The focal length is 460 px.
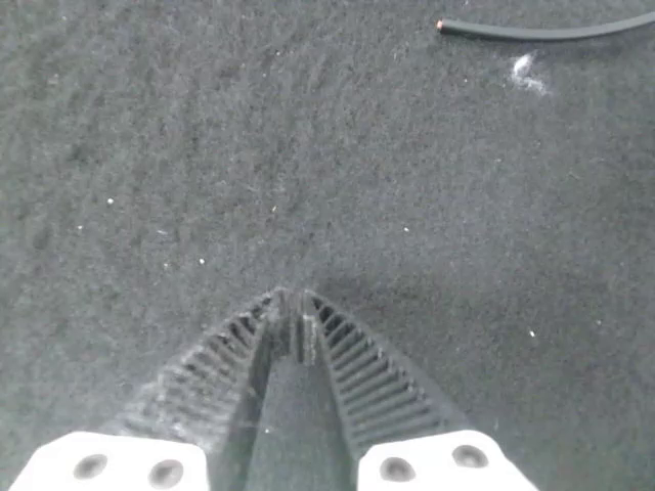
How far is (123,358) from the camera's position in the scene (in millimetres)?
138

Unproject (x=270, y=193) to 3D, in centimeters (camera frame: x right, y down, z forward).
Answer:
(-1.6, -1.3, 14.1)

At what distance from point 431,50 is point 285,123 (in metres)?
0.049

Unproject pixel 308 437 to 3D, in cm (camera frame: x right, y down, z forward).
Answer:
(-0.4, 5.7, 13.2)

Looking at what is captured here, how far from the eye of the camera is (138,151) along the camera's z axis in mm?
141

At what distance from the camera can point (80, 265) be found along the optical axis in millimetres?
140

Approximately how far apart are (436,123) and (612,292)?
0.233 feet

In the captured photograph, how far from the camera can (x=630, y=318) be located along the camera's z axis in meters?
0.135

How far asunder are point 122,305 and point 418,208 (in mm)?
93

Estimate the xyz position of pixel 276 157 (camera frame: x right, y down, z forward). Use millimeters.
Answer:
(-14, -25, 141)

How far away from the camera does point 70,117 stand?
142 millimetres

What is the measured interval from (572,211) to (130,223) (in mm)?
132

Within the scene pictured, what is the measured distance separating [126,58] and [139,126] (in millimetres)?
21

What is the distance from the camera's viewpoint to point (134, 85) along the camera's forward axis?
142 mm

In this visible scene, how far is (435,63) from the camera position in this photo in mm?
140

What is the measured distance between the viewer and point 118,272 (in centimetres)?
14.0

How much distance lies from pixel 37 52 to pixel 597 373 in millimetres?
193

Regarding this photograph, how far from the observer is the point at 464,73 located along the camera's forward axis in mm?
140
